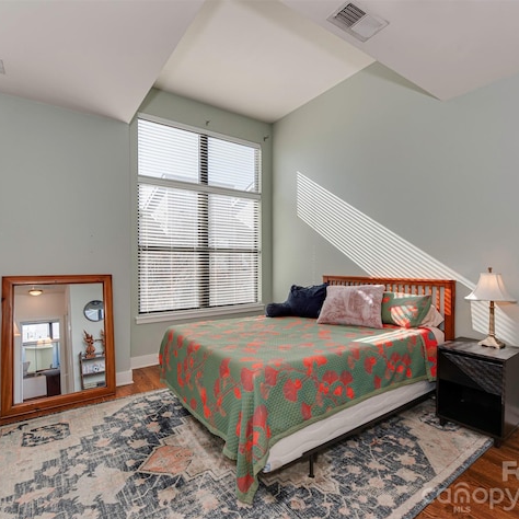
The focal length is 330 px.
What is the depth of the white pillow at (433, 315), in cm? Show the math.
Edges: (433, 304), (421, 325)
Real span: about 21.3 cm
Span in the image = sqrt((433 - 421)^2 + (325 - 304)^2) = 24 px
Depth = focal length * real span / span in the image = 330 * 21.3 / 24 = 292.9 cm
